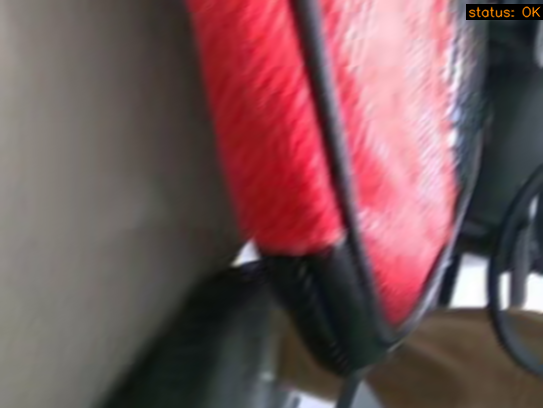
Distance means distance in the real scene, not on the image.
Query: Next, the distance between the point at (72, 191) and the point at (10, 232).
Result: 8 millimeters
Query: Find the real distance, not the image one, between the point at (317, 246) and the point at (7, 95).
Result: 35 millimeters
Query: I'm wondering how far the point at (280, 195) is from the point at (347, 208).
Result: 8 millimeters
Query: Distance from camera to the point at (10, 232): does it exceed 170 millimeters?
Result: no
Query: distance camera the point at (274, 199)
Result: 67 millimeters
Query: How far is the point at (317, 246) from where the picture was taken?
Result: 69 millimeters
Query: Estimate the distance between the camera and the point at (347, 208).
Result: 69 millimeters
